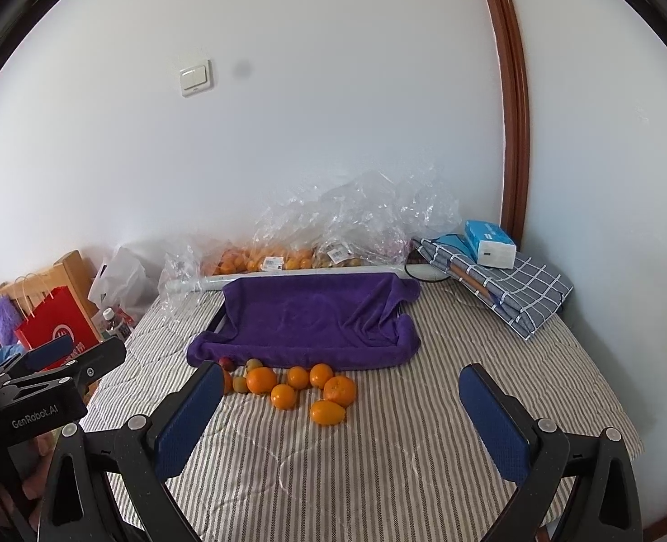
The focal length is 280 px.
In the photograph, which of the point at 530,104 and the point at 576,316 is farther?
the point at 530,104

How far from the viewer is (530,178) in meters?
0.570

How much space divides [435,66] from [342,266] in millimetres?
555

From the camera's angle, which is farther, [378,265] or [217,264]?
[217,264]

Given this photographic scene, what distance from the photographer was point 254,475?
9.81 inches

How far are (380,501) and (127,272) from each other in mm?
790

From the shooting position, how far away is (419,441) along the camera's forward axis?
27.0 centimetres

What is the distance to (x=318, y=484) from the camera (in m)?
0.238

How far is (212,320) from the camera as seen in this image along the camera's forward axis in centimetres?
46.5

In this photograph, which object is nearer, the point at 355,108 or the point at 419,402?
the point at 419,402

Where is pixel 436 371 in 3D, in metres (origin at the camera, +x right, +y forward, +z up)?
(0.147, 0.360, -0.142)

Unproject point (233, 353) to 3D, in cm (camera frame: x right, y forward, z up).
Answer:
(-15.7, 40.0, -12.7)

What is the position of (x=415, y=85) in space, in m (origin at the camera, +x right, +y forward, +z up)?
(0.194, 0.544, 0.452)

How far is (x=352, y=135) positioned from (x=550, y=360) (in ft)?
2.035

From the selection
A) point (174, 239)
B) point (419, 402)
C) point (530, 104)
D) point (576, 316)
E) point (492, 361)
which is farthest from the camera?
point (174, 239)

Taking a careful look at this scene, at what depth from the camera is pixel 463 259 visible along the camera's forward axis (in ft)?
1.597

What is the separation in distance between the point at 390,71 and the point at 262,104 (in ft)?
1.034

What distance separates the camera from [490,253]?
1.665 ft

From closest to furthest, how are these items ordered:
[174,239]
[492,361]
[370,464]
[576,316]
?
[370,464] < [492,361] < [576,316] < [174,239]

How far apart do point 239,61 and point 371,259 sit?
0.586 meters

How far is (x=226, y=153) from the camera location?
2.046 ft

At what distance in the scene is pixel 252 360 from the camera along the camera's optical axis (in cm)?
38.8

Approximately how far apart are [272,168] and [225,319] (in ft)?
1.248
